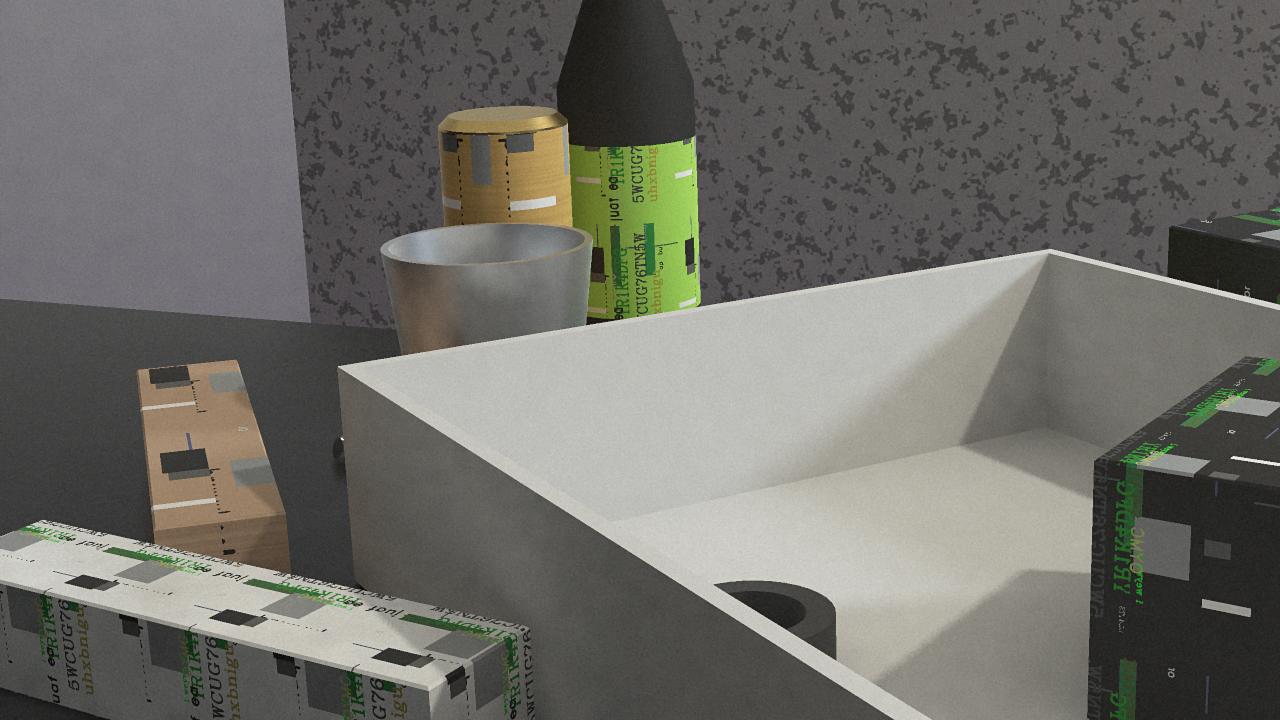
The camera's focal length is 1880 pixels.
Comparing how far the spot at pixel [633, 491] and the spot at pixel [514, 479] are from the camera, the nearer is the spot at pixel [514, 479].
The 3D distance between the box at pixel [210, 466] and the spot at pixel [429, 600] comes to 115 mm.
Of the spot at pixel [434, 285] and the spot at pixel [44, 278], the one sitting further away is the spot at pixel [44, 278].
